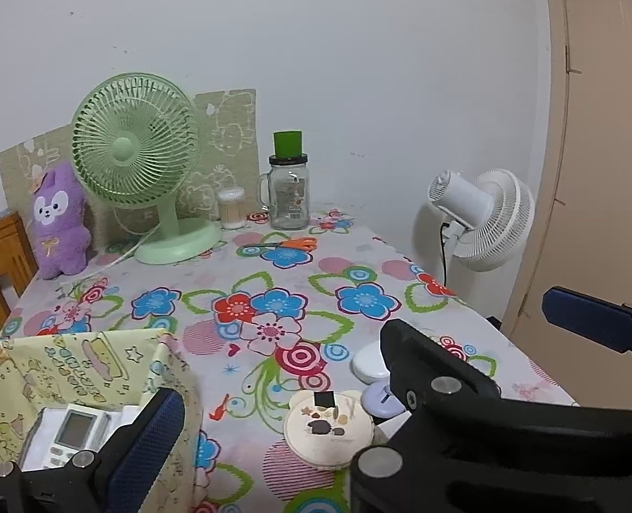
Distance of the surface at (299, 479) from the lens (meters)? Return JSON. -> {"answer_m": 0.200}
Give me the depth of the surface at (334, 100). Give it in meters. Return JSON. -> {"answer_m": 0.692}
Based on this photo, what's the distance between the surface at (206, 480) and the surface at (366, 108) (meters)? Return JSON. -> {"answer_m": 0.781}
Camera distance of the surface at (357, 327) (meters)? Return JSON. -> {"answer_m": 0.364}
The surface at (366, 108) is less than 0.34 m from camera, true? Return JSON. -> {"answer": false}
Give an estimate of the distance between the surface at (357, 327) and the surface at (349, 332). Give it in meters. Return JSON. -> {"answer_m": 0.013}
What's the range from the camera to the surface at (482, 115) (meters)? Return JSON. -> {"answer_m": 0.847}
